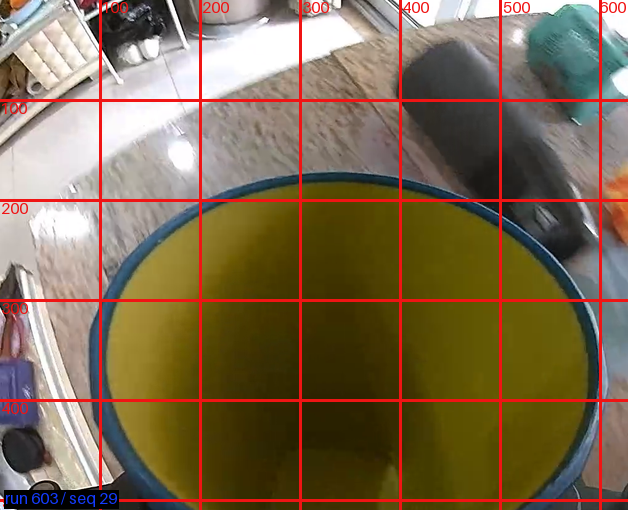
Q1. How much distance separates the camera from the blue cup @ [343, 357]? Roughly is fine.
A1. 108 millimetres.

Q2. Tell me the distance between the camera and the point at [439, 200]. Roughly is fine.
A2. 76 millimetres.

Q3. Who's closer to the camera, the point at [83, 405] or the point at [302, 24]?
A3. The point at [83, 405].

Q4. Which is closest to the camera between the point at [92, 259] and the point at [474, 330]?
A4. The point at [474, 330].

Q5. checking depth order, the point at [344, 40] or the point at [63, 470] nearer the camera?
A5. The point at [63, 470].

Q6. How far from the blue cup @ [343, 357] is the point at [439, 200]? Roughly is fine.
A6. 55 millimetres.

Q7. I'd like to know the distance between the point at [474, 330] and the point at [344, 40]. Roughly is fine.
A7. 1496 millimetres.

